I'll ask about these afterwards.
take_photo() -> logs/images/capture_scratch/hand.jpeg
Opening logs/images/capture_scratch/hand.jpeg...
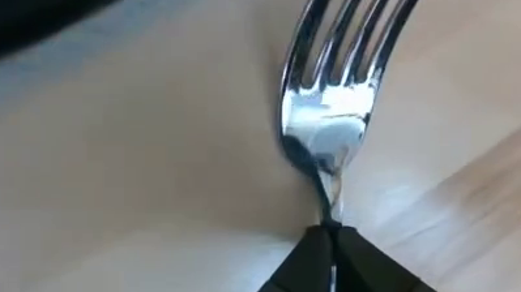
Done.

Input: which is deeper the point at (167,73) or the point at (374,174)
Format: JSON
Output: {"answer": "point at (374,174)"}
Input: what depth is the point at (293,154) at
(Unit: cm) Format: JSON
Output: {"answer_cm": 10.5}
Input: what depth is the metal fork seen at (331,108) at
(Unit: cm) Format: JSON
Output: {"answer_cm": 10.4}
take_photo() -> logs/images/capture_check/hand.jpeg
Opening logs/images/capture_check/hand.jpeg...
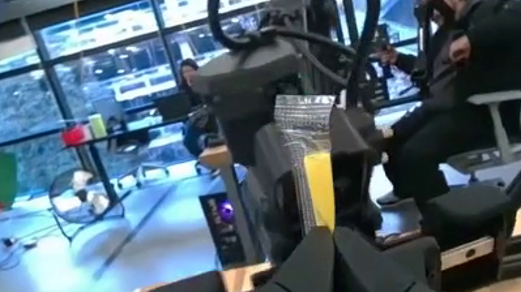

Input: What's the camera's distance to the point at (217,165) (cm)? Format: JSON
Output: {"answer_cm": 190.2}
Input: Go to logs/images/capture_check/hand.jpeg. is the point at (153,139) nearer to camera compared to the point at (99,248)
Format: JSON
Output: {"answer": false}
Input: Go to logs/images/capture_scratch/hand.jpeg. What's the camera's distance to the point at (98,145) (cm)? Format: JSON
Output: {"answer_cm": 8.5}
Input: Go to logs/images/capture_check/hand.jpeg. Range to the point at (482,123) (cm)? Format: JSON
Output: {"answer_cm": 173.6}
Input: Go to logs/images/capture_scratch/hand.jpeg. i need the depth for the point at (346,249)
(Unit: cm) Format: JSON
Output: {"answer_cm": 8.8}
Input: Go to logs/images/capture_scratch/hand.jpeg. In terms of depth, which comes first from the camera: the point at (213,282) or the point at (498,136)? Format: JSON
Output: {"answer": "point at (213,282)"}
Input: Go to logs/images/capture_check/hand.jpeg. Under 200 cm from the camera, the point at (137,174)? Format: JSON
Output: {"answer": false}
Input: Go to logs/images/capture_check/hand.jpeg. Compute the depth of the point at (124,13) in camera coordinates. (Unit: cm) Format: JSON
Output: {"answer_cm": 442.9}
